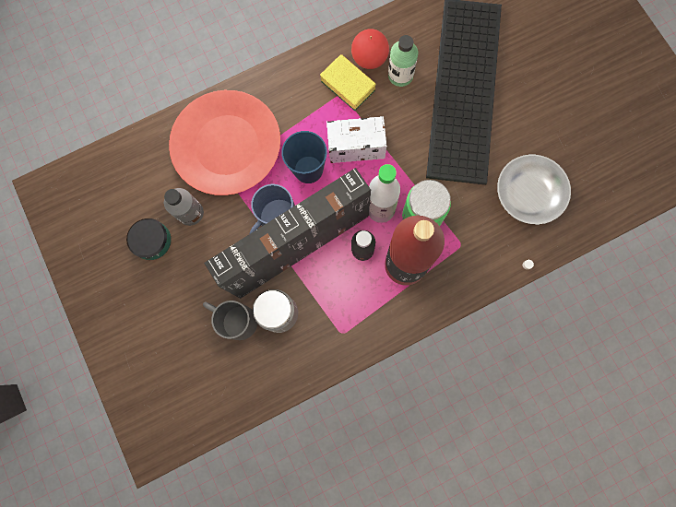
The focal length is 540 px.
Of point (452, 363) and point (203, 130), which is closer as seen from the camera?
point (203, 130)

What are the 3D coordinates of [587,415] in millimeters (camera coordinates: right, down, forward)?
(876, 569, 1880)

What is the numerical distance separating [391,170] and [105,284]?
658 millimetres

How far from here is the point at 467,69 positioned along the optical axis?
120.3 centimetres

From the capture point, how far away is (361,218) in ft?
3.686

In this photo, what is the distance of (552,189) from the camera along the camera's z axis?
3.759ft

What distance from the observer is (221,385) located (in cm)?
109.8

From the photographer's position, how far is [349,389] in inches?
75.71

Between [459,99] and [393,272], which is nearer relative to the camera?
[393,272]

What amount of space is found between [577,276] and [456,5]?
3.815ft

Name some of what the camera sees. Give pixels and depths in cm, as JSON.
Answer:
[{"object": "plate", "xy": [224, 142], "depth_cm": 119.5}, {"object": "bottle", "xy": [384, 194], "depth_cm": 99.2}, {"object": "bowl", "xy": [534, 189], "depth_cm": 115.4}]

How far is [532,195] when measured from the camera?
1152 mm

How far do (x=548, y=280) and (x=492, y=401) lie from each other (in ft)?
1.598

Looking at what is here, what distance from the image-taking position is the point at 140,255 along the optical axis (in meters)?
1.122

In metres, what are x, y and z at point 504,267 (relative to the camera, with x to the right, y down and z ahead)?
(0.351, 0.030, 1.127)

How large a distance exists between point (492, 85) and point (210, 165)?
64.9 cm

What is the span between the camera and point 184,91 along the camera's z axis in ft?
7.118
